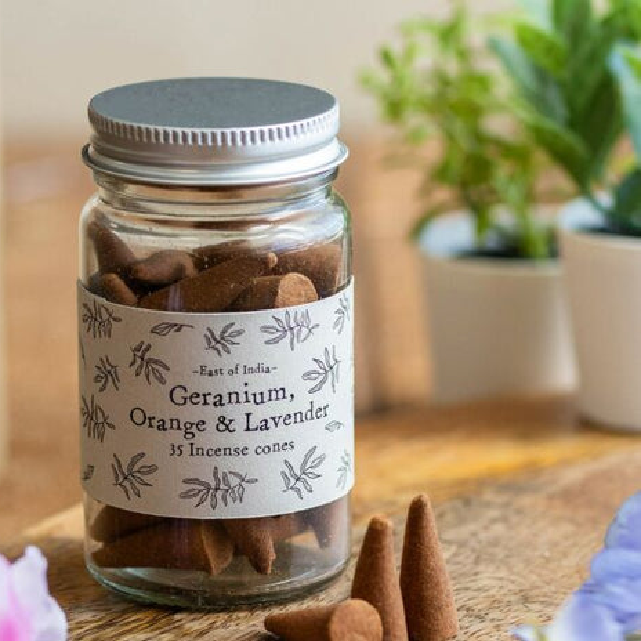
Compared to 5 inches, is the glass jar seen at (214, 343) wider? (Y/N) N
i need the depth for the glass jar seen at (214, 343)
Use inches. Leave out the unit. 18.2
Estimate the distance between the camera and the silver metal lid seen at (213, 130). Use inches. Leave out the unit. 17.8
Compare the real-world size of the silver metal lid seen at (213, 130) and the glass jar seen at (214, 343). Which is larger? glass jar
